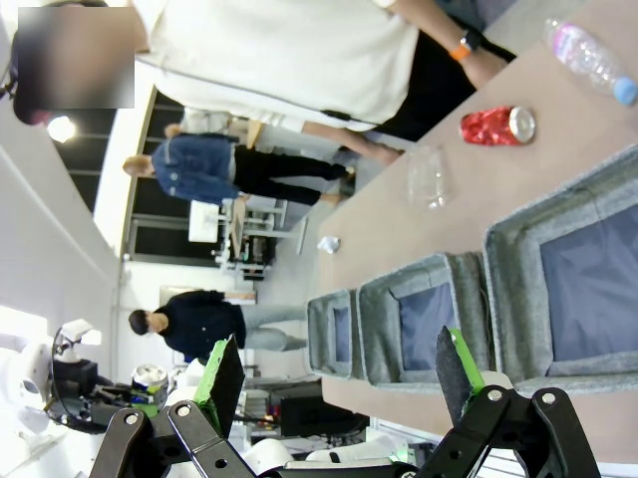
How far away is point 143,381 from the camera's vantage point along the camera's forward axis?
16.67 inches

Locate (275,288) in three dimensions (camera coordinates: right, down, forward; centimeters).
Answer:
(-56.6, 56.5, 495.4)

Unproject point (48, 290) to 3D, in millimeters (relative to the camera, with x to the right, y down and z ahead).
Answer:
(-2314, 373, 2528)

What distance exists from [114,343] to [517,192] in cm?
562.2

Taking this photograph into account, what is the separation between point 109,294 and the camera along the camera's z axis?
4631 millimetres

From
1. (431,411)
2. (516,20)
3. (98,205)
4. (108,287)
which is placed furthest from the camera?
(98,205)

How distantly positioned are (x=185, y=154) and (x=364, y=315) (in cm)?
186.6

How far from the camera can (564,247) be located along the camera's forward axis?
0.40 metres

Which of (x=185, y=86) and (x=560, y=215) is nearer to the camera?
(x=560, y=215)

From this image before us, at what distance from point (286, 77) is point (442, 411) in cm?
68.9

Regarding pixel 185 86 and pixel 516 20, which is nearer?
pixel 185 86

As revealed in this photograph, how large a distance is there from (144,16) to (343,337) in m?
0.92

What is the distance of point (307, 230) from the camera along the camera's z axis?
13.033ft

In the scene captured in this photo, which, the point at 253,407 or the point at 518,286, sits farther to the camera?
the point at 253,407

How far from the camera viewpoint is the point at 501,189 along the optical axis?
1.693ft

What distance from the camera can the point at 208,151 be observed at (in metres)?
2.24

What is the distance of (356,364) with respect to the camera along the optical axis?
2.608ft

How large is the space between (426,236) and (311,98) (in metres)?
0.36

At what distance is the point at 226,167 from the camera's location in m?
2.31

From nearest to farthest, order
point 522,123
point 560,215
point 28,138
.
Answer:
point 560,215 → point 522,123 → point 28,138

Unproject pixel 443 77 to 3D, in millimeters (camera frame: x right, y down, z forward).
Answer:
(264, -356, 676)

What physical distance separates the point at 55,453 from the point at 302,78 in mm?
3288

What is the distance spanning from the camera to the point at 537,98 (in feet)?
1.44
